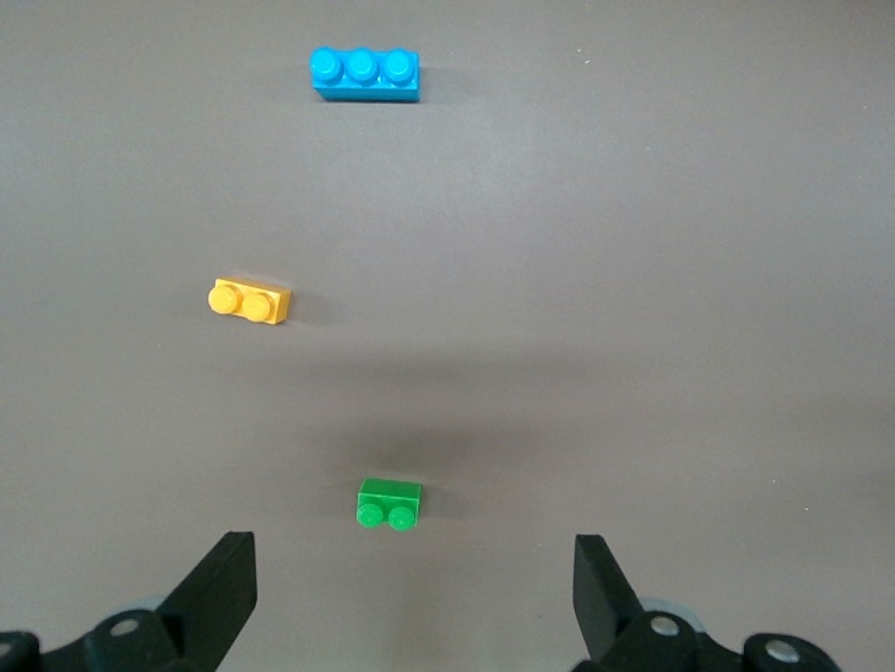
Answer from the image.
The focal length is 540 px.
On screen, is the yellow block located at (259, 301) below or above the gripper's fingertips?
above
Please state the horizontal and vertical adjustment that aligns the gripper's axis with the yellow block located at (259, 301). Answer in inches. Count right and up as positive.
[-6.8, 2.7]
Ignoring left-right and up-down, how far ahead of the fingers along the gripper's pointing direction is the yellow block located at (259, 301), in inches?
13.9
